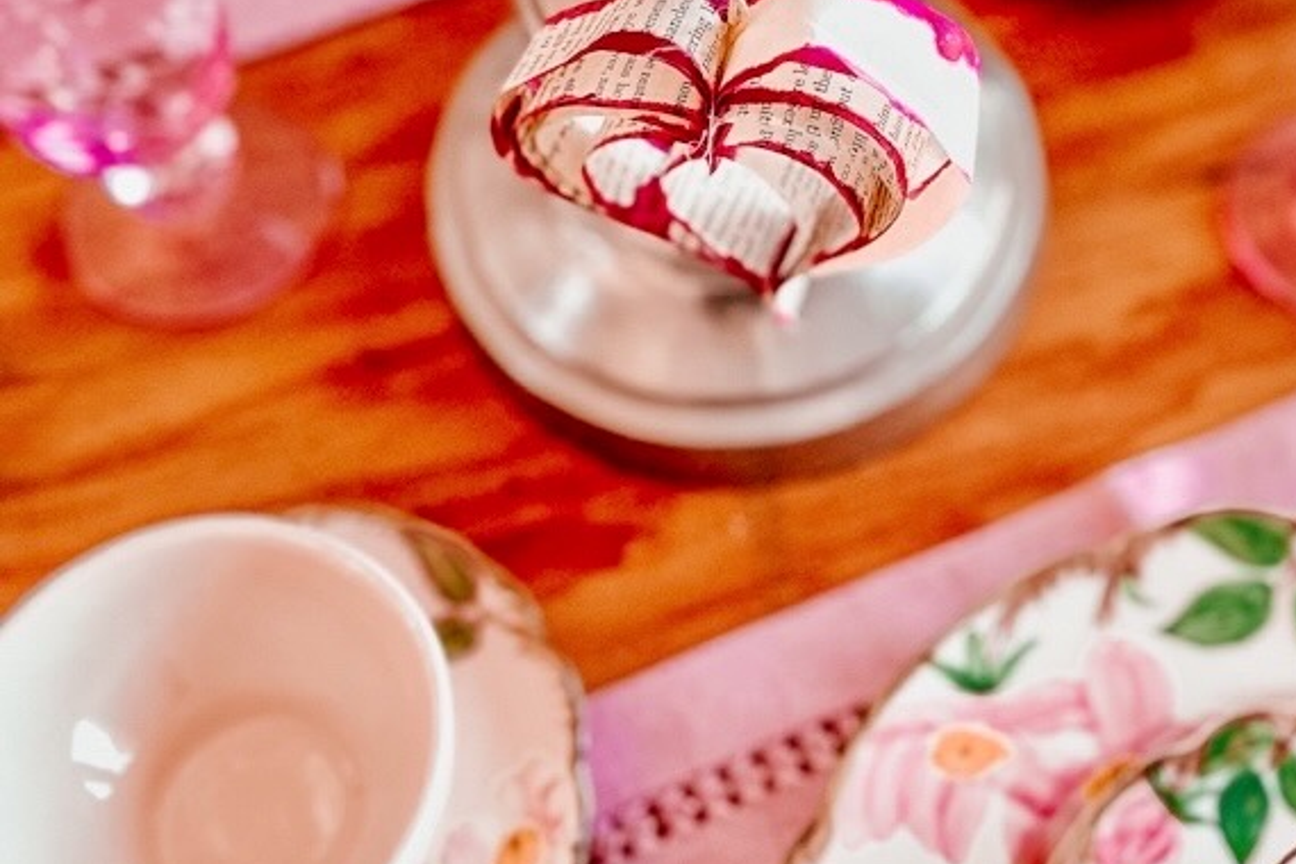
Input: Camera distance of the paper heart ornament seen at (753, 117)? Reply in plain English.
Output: Roughly 46.9 cm from the viewpoint.
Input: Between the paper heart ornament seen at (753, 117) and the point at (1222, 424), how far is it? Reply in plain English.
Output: I get 18.3 cm.
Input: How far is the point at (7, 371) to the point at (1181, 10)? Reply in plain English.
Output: Somewhere around 28.4 cm.
